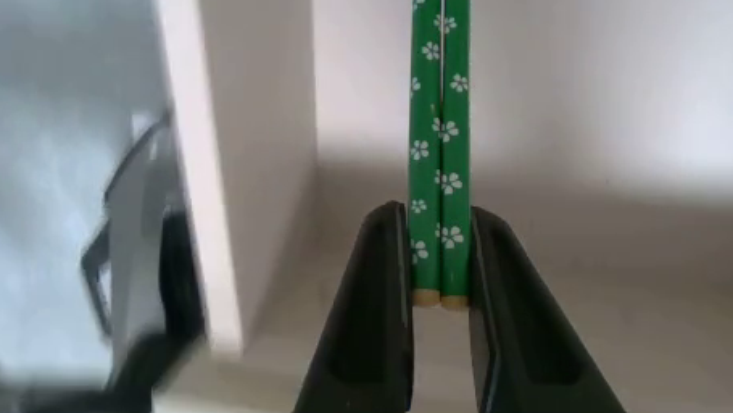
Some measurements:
- nearest pick (the spot at pixel (71, 123), the spot at pixel (632, 107)): The spot at pixel (632, 107).
- the spot at pixel (157, 317) camera distance: 56.5 centimeters.
- camera depth of the spot at pixel (81, 58): 77.2 centimeters.
- the spot at pixel (82, 100) vs the spot at pixel (574, 237) nearer: The spot at pixel (574, 237).
- depth at the spot at pixel (654, 150): 30.8 centimeters.
